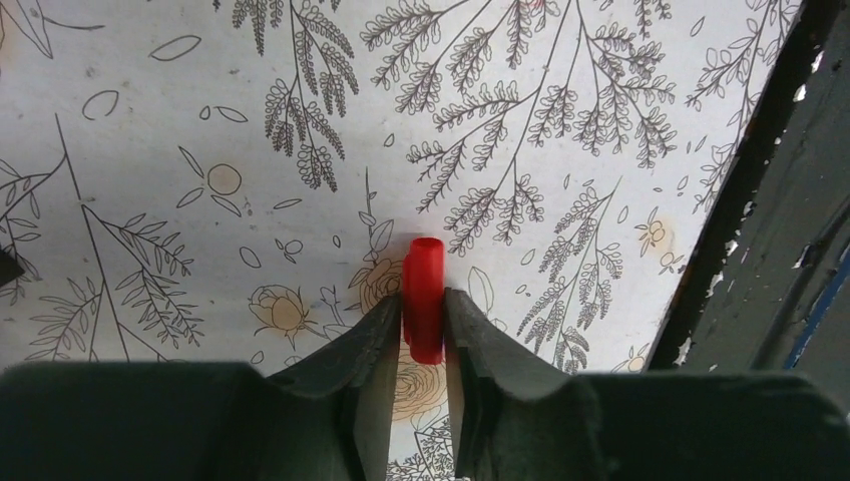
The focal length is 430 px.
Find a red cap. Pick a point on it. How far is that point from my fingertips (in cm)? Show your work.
Where the fingertips would meet: at (420, 299), depth ≈ 14.9 cm
Red cap: at (422, 276), depth ≈ 13.7 cm
Forward = object depth − fingertip depth = 13.7 − 14.9 = -1.2 cm
Right of the fingertips ≈ 0.1 cm
Down from the fingertips ≈ -0.9 cm
Total distance = √(forward² + right² + down²) = √((-1.2)² + 0.1² + (-0.9)²) = 1.5 cm
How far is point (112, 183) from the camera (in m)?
0.12
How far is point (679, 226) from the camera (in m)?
0.16
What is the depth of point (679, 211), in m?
0.16
